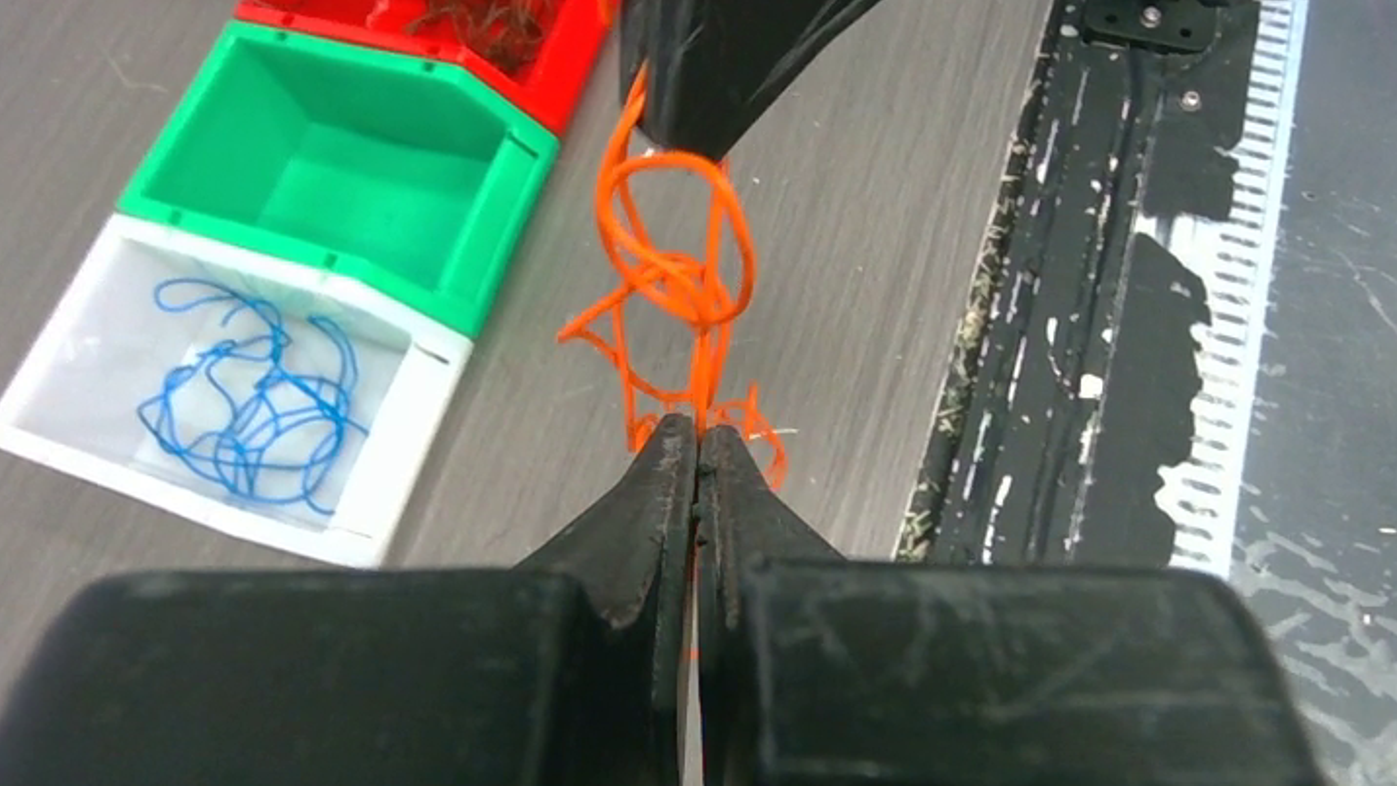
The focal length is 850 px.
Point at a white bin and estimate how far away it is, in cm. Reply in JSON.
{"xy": [112, 346], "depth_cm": 41.7}
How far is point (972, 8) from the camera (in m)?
0.497
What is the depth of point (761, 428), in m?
0.422
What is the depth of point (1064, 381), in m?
0.415
